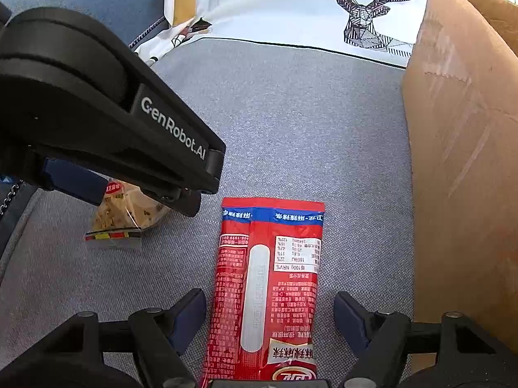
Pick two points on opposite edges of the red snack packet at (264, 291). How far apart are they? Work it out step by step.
Physical size ≈ 5.5 cm
Opposite edges: (214, 289), (315, 294)
Size in the image = √((315 - 214)² + (294 - 289)²) = 101 px
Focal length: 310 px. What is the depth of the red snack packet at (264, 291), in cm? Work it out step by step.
Distance from the camera = focal length × physical size / size in the image = 310 × 5.5 / 101 = 16.9 cm
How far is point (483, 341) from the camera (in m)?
0.07
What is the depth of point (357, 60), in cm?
29.7
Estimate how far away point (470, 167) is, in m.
0.12
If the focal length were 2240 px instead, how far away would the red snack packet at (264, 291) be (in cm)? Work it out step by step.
Distance from the camera = focal length × physical size / size in the image = 2240 × 5.5 / 101 = 122.0 cm
